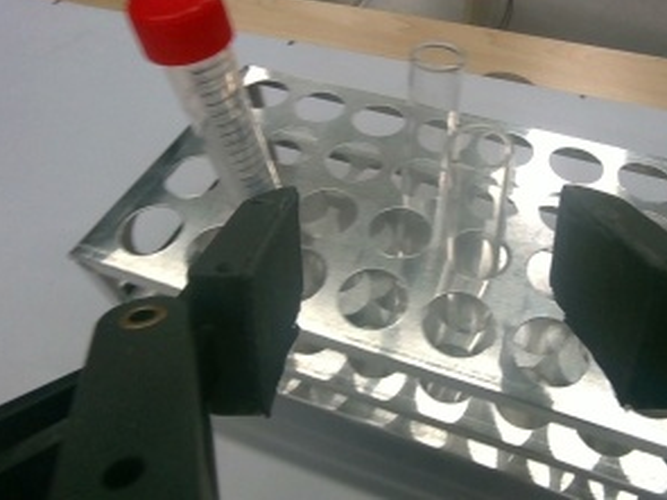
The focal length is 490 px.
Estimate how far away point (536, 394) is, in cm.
11.4
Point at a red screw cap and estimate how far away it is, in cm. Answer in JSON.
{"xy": [179, 14], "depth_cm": 10.2}
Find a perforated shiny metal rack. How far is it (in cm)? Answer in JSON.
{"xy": [442, 356], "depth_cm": 12.1}
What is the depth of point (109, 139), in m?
0.279
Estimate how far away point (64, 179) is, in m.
0.258
